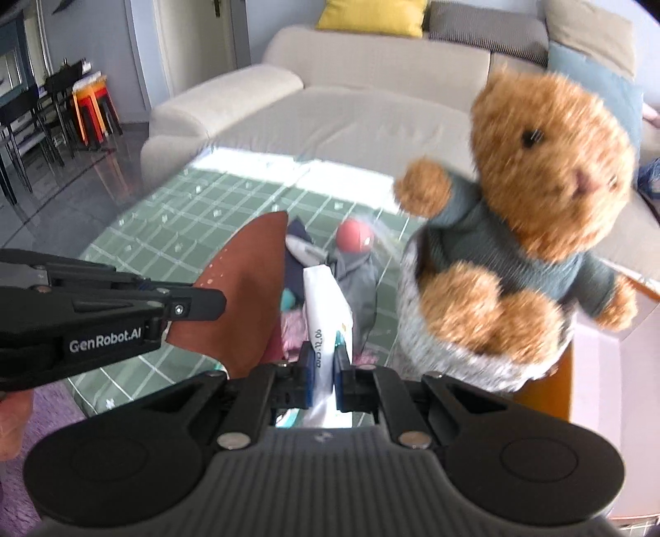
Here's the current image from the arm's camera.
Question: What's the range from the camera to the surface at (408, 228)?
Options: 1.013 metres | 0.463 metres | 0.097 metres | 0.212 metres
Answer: 0.463 metres

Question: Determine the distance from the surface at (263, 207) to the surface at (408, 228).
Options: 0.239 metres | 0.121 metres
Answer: 0.239 metres

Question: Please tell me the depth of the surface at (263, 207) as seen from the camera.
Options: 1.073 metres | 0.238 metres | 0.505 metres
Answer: 0.505 metres

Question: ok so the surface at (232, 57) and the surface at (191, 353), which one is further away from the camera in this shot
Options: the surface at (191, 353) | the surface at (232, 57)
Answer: the surface at (232, 57)

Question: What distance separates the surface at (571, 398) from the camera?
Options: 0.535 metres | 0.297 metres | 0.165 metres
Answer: 0.165 metres

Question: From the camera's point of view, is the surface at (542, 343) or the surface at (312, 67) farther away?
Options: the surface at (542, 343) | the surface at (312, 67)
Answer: the surface at (312, 67)

